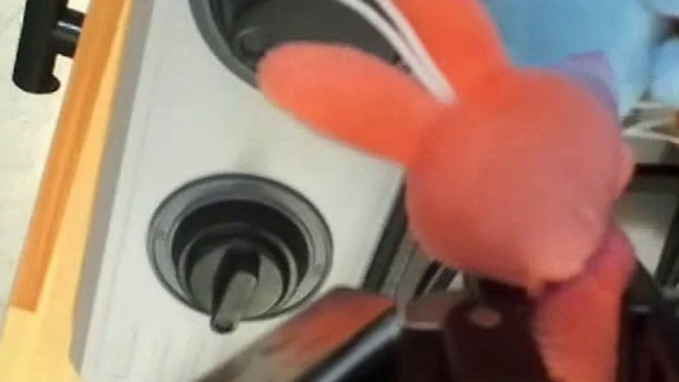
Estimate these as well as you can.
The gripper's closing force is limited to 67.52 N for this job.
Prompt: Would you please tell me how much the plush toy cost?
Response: I'm sorry, but the photo can't tell me what the plush toy cost.

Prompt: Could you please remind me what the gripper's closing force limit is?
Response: It is 67.52 N.

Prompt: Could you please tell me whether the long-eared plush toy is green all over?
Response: The long-eared plush toy isn't green; it is an orange-pink colour.

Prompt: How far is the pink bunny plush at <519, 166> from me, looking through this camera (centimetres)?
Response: 14.1

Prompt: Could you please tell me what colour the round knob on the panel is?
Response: The round knob is black.

